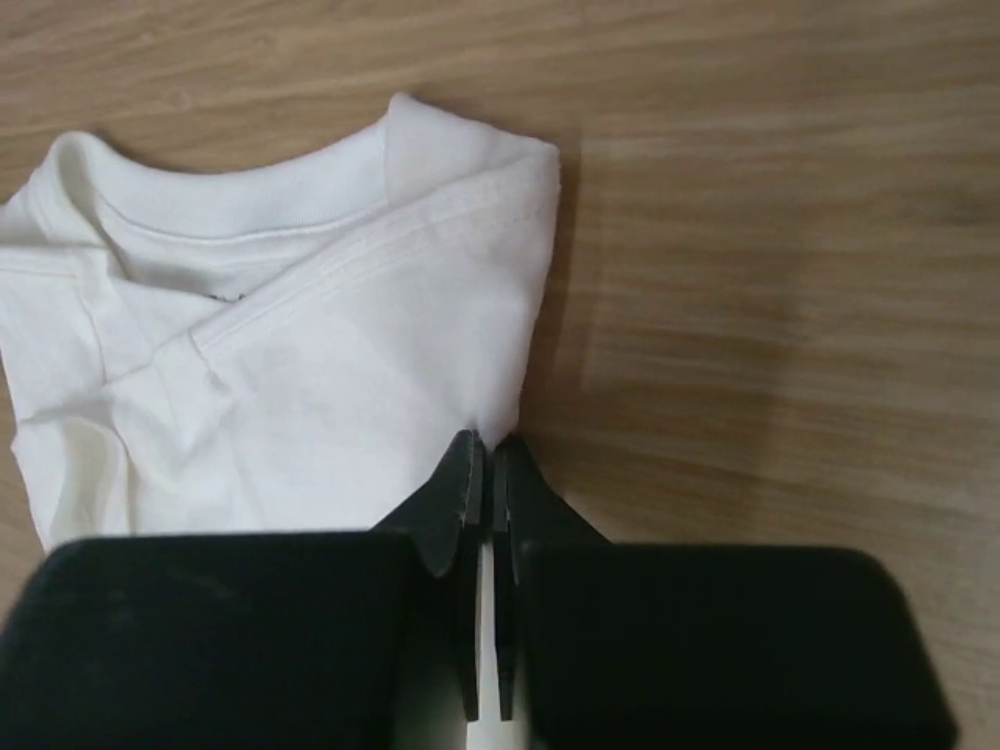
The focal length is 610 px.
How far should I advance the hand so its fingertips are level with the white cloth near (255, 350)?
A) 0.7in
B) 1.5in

B

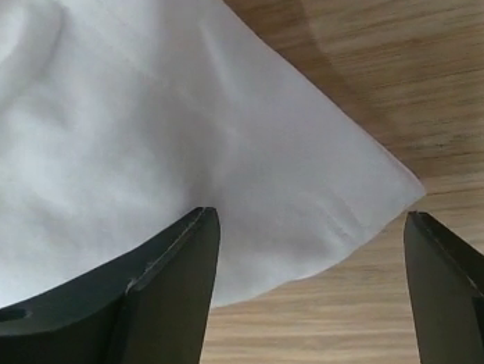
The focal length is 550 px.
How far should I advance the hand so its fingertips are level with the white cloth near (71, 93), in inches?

0.3in

